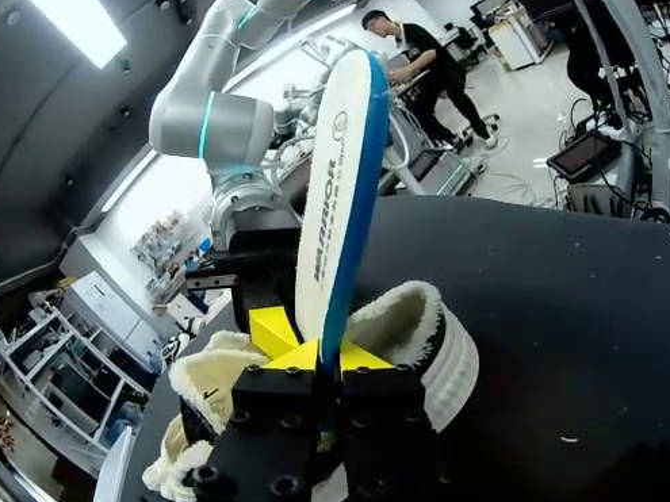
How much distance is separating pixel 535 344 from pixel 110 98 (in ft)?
15.097

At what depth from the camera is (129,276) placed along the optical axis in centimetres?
399.6

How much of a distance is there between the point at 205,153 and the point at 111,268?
15.975 feet

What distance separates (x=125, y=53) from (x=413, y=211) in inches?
155.10

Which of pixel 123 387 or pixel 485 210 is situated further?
pixel 123 387

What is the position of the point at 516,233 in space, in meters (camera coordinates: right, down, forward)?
(0.137, -0.012, 0.184)

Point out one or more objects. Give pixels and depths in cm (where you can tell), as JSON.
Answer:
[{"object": "shoe", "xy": [428, 341]}, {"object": "insole", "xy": [335, 192], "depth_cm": 9.4}]

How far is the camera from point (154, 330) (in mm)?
3791

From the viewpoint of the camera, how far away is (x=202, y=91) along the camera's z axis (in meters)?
0.305

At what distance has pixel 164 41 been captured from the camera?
2521mm

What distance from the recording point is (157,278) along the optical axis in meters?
4.240

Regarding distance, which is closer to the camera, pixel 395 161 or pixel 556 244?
pixel 556 244

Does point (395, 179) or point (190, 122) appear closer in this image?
point (190, 122)

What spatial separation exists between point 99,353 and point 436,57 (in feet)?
14.632

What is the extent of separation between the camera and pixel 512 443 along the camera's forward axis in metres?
0.090

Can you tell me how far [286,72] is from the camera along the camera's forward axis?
13.913 feet

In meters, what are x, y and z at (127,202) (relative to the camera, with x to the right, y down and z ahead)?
(-3.570, -0.802, 3.947)

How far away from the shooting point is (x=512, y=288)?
0.514ft
